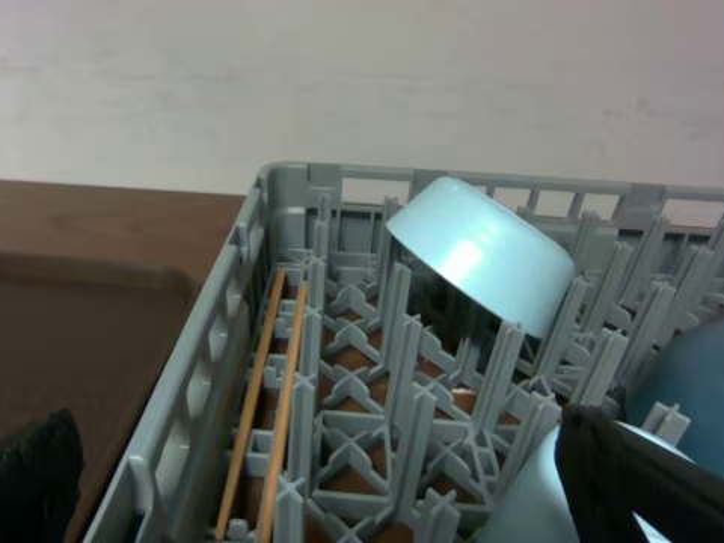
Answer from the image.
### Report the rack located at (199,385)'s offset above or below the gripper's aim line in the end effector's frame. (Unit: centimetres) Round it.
7 cm down

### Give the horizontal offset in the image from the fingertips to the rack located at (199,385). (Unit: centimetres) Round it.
5 cm to the left

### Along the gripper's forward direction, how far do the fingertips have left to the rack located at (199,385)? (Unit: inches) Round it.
4 in

